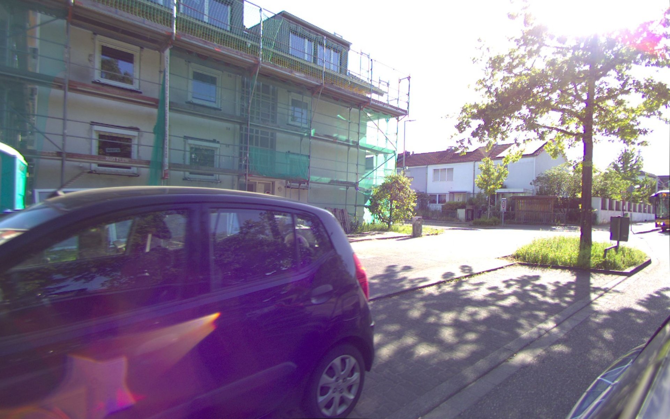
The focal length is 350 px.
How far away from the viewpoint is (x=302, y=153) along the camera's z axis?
15.3 meters

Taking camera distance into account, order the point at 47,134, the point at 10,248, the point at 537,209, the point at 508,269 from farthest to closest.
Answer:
the point at 537,209
the point at 47,134
the point at 508,269
the point at 10,248

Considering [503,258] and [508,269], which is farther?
[503,258]

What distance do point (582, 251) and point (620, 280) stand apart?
1.67 m

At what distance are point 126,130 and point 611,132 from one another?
1527 centimetres

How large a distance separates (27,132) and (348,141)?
39.3 feet

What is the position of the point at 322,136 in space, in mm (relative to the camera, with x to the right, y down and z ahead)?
(-362, -3072, 16013)

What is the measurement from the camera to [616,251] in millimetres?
8966

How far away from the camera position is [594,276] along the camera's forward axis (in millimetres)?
7436

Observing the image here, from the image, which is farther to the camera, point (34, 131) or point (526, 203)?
point (526, 203)

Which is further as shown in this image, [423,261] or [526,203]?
[526,203]

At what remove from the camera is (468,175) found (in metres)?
37.8

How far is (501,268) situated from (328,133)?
33.8 ft

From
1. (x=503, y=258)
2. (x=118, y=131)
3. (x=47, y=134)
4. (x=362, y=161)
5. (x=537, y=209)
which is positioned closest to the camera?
(x=503, y=258)

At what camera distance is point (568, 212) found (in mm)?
28987

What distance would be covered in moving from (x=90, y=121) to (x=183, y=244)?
10975mm

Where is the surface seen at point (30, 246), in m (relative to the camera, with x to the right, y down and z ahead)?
(-1.17, 0.15, 1.36)

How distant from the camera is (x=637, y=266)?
27.2ft

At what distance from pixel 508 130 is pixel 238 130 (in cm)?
1015

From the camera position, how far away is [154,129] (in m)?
11.2

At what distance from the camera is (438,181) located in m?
40.7

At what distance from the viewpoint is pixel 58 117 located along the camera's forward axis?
34.4ft

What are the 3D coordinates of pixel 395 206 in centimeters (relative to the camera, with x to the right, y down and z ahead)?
(337, 4, 1784)
